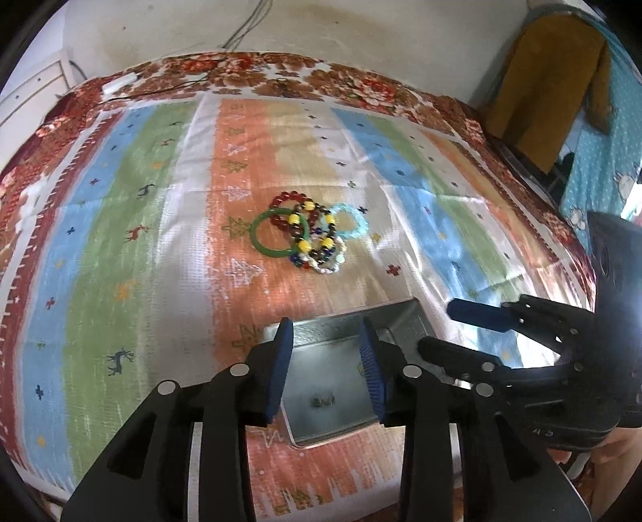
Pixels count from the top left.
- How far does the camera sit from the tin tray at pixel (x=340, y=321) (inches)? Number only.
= 8
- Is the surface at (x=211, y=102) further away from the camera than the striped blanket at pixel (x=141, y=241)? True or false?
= true
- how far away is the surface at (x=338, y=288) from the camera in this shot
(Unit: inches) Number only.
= 11
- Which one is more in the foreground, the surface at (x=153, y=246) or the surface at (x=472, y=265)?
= surface at (x=153, y=246)
